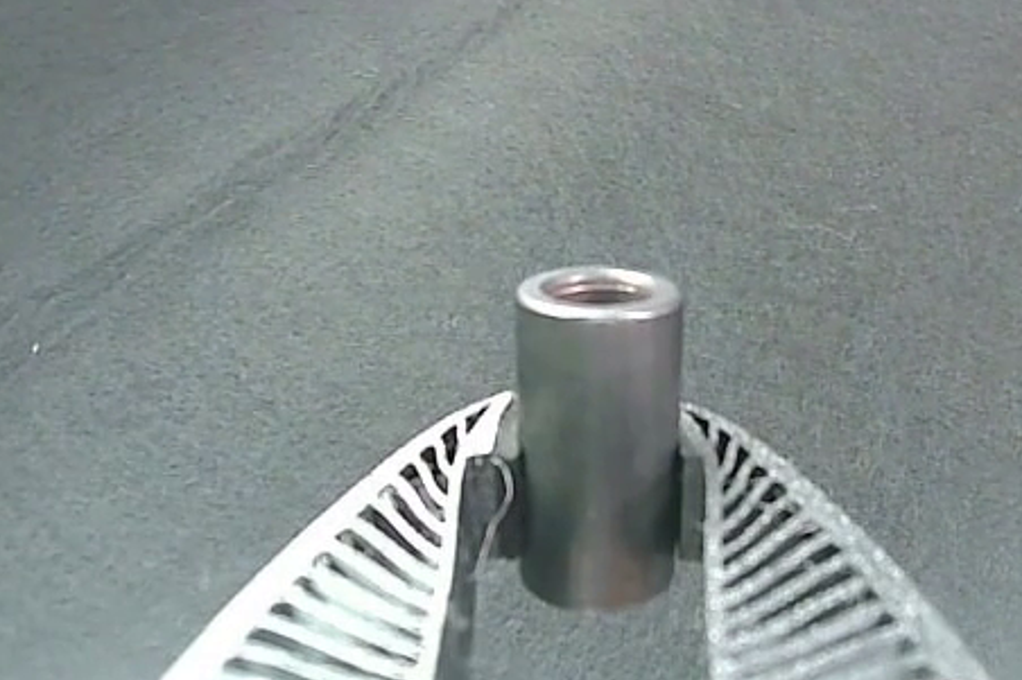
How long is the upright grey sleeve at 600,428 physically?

It comes to about 0.041 meters.

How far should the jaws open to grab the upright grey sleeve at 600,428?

I'd say 0.019 meters.

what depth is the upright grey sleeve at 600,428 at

I'd estimate 0.117 meters.

